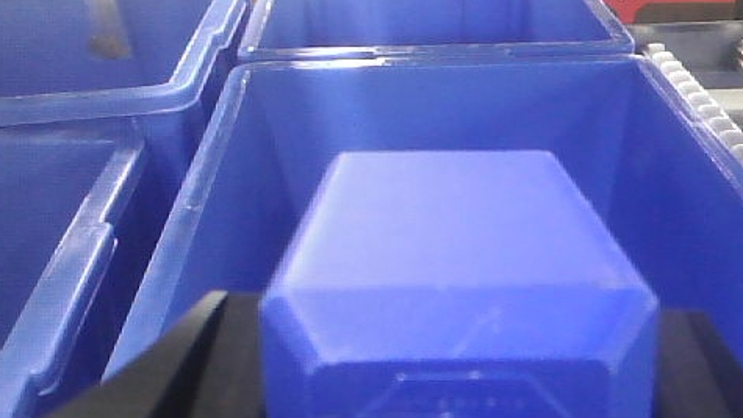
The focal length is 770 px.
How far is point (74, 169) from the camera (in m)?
0.537
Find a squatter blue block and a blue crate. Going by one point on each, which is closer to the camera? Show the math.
Squatter blue block: pixel (459, 321), depth: about 7.7 cm
Blue crate: pixel (27, 68), depth: about 84.4 cm
Compare the depths: 7.7 < 84.4
Closer: squatter blue block
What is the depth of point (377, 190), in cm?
10.6
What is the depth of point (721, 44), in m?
1.169
